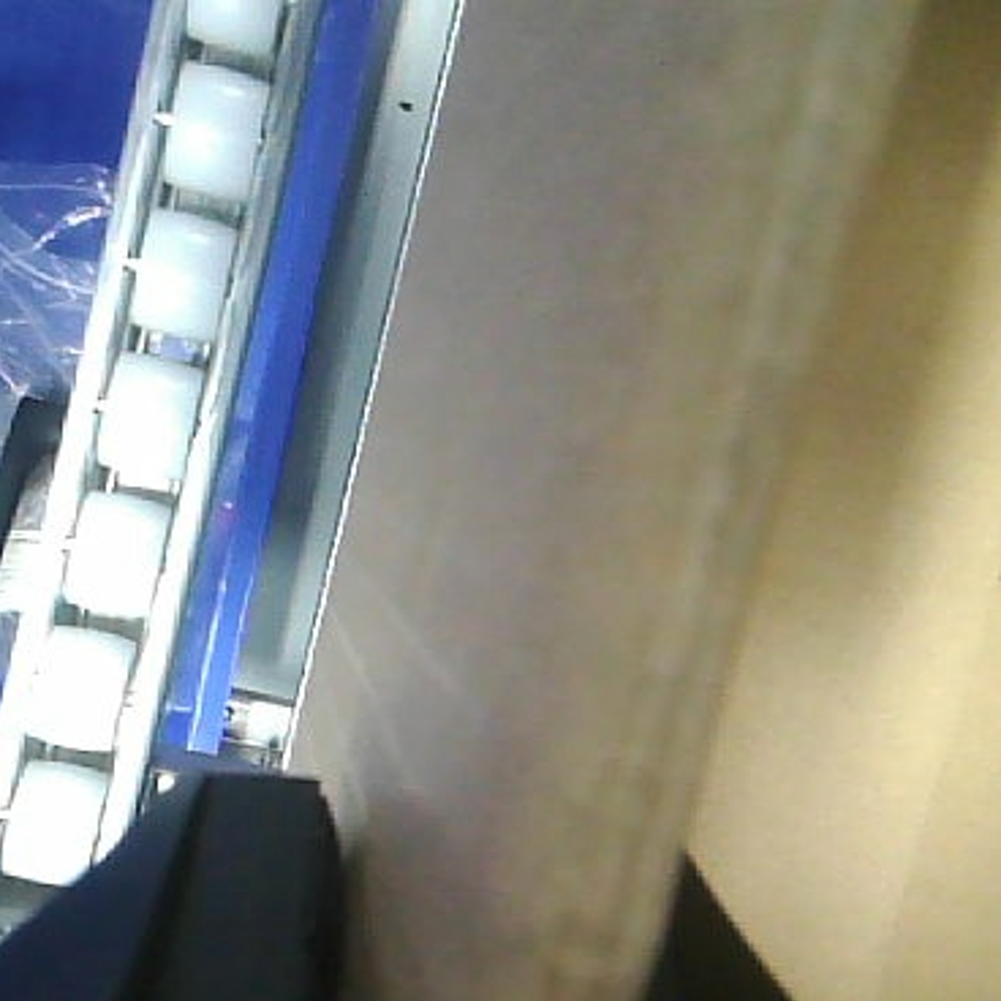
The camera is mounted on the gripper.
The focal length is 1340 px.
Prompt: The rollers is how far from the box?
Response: 0.285 m.

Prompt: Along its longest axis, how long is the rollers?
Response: 0.033 m.

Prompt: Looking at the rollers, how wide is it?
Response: 0.023 m.

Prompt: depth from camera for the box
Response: 0.076 m.

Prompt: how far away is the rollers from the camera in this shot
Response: 0.346 m.

